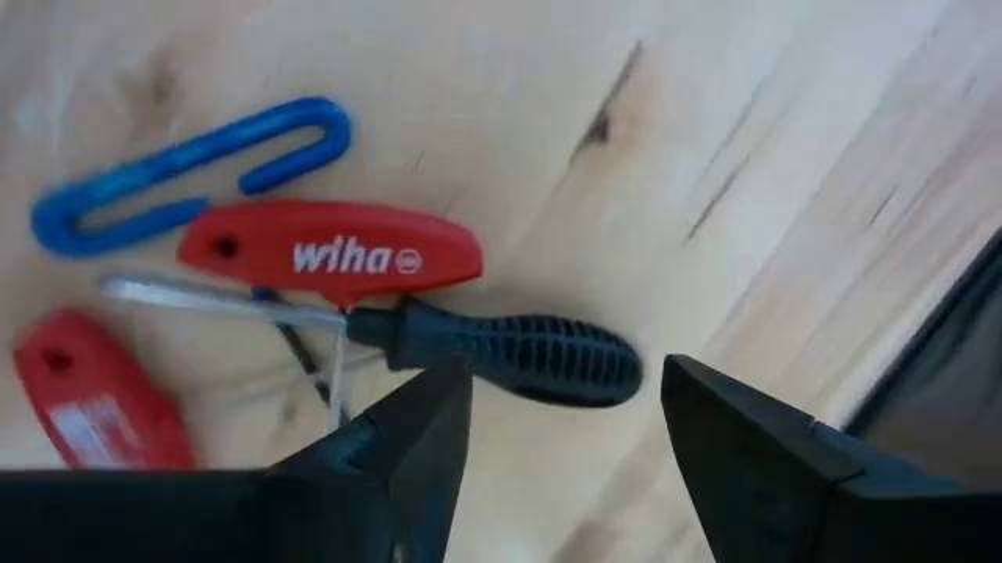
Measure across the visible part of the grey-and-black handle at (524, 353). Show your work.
True span ≈ 9.2 cm
Opposite edges: (348, 319), (641, 377)
Span in pixels = sqrt((641 - 348)^2 + (377 - 319)^2) = 299 px
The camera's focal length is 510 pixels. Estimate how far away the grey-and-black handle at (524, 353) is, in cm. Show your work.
Distance = focal length * true span / span in pixels = 510 * 9.2 / 299 = 15.7 cm
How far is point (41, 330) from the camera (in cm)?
12.4
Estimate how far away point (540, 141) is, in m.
0.150
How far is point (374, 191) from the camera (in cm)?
14.3
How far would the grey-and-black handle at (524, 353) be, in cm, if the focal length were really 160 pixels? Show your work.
Distance = focal length * true span / span in pixels = 160 * 9.2 / 299 = 4.9 cm
